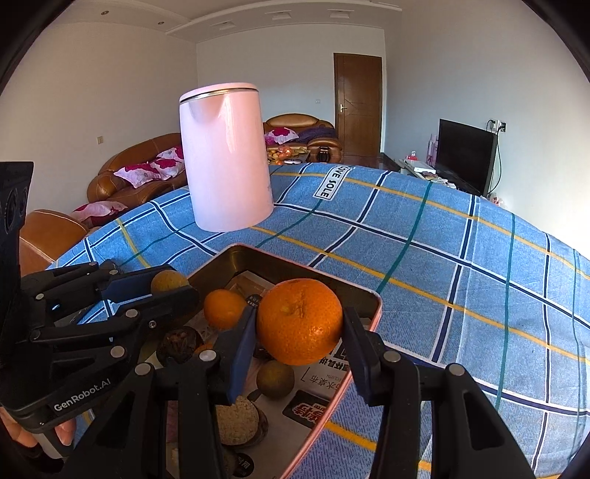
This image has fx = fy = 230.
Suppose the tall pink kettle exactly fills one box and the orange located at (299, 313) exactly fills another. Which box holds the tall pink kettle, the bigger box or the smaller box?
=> the bigger box
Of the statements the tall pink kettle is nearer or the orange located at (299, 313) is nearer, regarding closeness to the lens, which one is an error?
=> the tall pink kettle is nearer
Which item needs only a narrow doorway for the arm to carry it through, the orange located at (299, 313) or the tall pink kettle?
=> the orange
